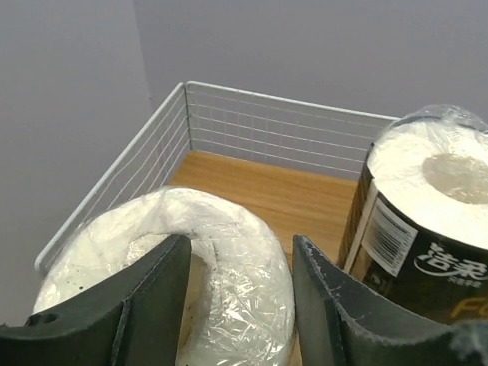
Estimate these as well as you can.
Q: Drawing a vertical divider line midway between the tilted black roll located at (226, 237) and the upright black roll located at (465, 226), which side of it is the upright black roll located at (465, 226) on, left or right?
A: right
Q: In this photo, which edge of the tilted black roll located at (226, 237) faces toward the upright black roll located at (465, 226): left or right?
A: right
